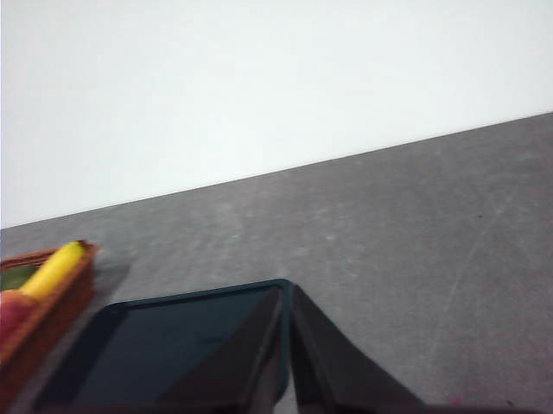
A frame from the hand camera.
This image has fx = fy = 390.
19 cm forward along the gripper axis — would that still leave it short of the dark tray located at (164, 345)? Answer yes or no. Yes.
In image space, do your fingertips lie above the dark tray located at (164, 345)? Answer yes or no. Yes.
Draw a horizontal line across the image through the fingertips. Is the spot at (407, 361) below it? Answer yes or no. Yes.
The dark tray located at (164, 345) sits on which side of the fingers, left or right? Left.
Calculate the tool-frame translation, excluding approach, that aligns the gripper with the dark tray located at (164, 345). Left by 12.9 cm, down by 22.3 cm.
